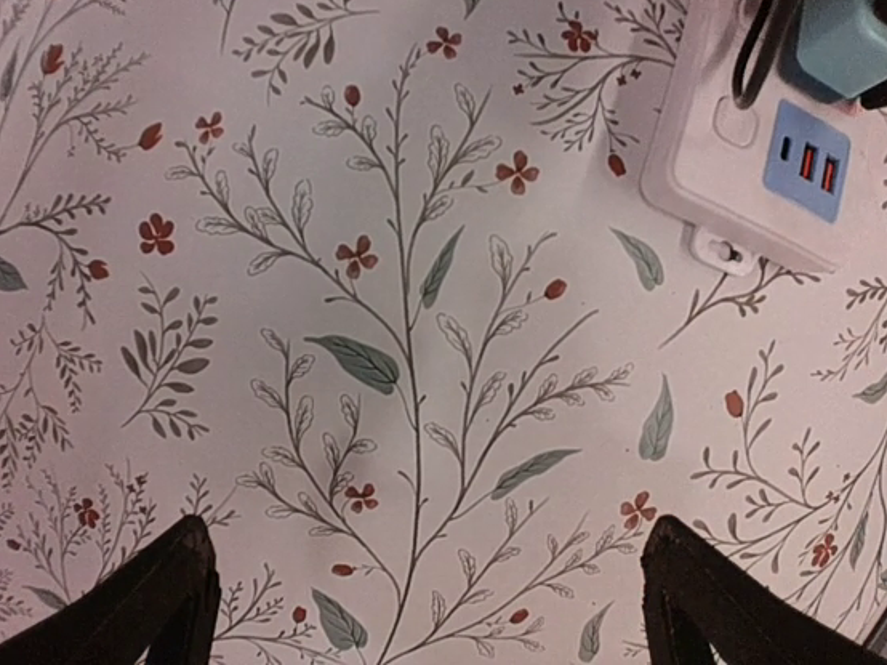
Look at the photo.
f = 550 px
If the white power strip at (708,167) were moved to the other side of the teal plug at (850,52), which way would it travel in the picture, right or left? Right
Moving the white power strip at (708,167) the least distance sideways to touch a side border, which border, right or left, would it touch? Right
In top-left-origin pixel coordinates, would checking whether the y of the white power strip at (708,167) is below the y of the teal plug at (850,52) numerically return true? No
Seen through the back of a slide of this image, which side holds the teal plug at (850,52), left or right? Left
